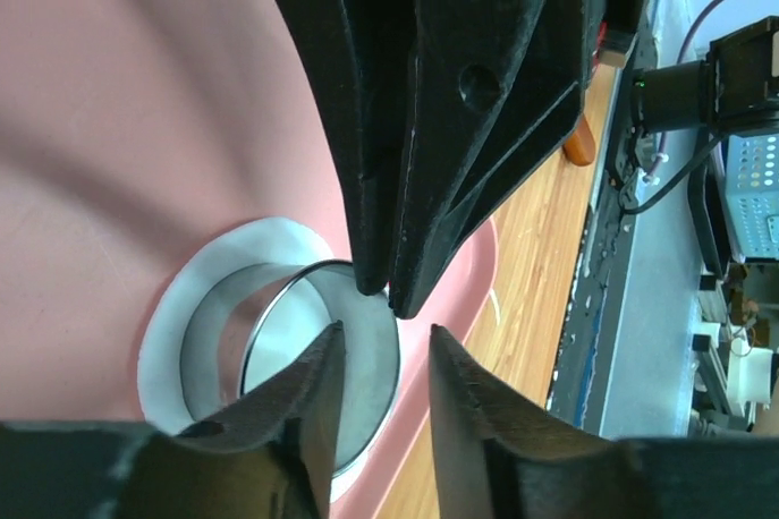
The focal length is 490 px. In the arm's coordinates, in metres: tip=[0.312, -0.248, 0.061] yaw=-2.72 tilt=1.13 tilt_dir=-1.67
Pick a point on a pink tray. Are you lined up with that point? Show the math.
Pink tray: at (112, 127)
Going straight down, the gripper lands at: (294, 323)
Gap right in the image: about -0.062 m
Gap up in the image: about 0.059 m
Image right, in the arm's axes = (cos(yaw), sin(yaw)) = (cos(-2.72), sin(-2.72)) = (-0.912, -0.409)
Image up, in the arm's axes = (-sin(yaw), cos(yaw)) = (0.409, -0.912)
Move = gap right * image right + gap up * image up = -0.062 * (-0.912, -0.409) + 0.059 * (0.409, -0.912) = (0.081, -0.028) m
Target = tip + move = (0.312, -0.248) + (0.081, -0.028) = (0.393, -0.276) m
Length of the move = sqrt(0.081^2 + (-0.028)^2) = 0.086 m
Lined up (within 0.02 m)? 0.086 >= 0.02, so no
